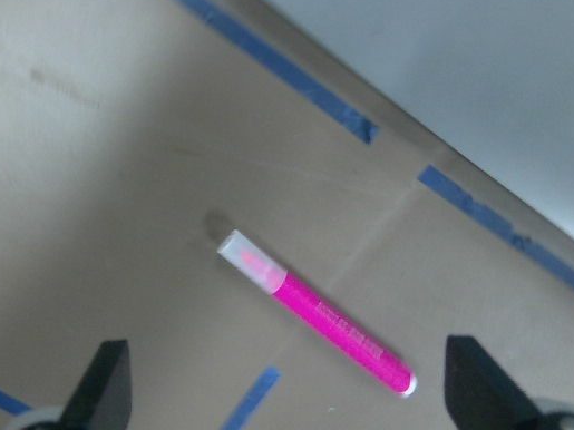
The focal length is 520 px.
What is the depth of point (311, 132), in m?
0.26
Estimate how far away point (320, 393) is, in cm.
29.7
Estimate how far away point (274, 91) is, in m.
0.26
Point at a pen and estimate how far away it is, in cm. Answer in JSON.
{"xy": [274, 279], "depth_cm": 26.7}
